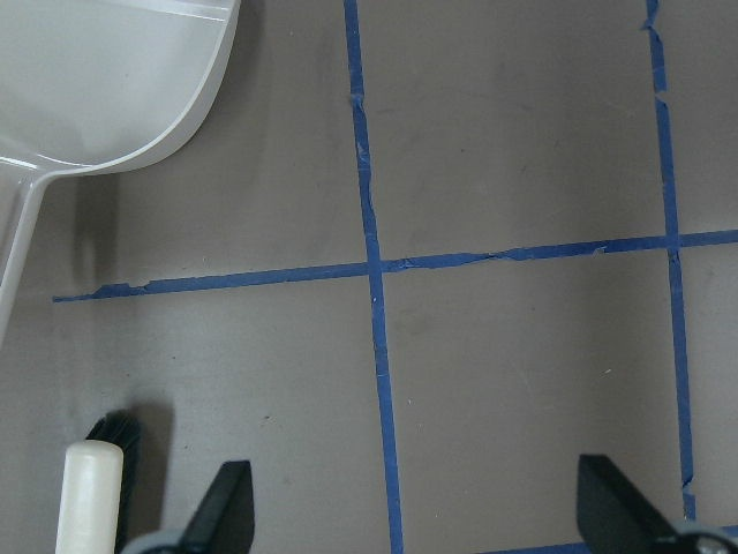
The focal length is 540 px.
1. At what distance from the camera does the spot at x=42, y=372 appear (inches)?
16.2
2. What's the z-distance of the spot at x=400, y=509 from the camera (inches)?
16.5
3. Estimate depth: the spot at x=383, y=431. (Unit: inches)
16.4
4. How far into the scene is the spot at x=307, y=483, counting from the camera (inches)?
16.4
5. does the camera sit more than 7 inches from the spot at x=452, y=97
Reply YES or NO.
YES
6. Can you estimate how far the spot at x=42, y=372 is from the spot at x=383, y=431 (inches)?
10.5
